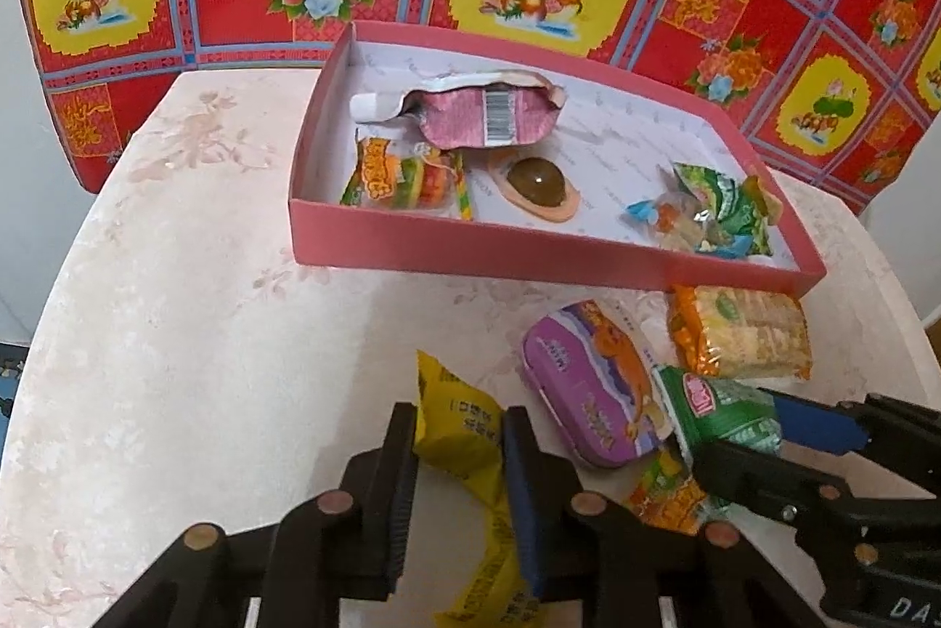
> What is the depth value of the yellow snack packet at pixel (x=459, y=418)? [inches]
Approx. 4 inches
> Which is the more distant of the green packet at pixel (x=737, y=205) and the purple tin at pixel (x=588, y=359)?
The green packet
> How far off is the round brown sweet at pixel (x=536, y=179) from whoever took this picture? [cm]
Approx. 20 centimetres
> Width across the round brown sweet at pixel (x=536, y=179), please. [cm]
Approx. 3 centimetres
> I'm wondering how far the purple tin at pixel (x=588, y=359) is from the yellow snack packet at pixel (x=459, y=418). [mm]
Approx. 55 millimetres
